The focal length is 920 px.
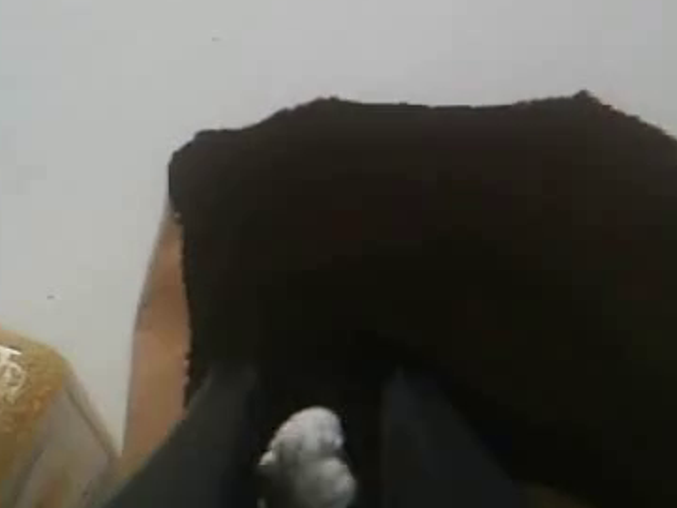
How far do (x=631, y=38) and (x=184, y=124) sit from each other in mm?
247

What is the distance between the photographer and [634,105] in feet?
1.594

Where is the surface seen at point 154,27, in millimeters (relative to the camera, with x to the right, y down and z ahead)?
(-99, -122, 492)

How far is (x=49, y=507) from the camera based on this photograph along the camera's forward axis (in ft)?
1.013

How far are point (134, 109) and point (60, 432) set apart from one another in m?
0.212

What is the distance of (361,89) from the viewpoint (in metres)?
0.481

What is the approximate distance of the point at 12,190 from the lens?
1.463 feet

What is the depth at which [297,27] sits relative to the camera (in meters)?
0.497

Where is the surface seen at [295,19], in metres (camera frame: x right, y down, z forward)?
(-0.024, -0.128, 0.498)

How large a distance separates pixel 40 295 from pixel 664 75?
0.339m

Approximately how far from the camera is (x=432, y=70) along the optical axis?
1.603 feet

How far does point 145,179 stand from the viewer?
45.2cm

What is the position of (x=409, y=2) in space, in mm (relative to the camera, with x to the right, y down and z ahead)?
(40, -140, 507)

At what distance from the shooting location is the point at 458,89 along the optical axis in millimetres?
484

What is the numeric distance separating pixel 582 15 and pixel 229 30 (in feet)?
0.641

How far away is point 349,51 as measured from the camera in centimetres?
49.2
